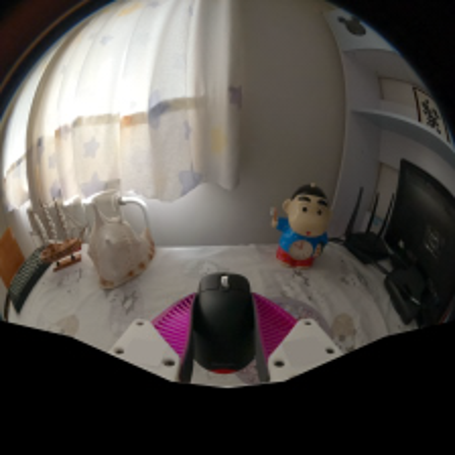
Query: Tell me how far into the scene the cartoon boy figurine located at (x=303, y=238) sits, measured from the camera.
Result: Approximately 414 mm.
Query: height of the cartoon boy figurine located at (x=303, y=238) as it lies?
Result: Approximately 213 mm.
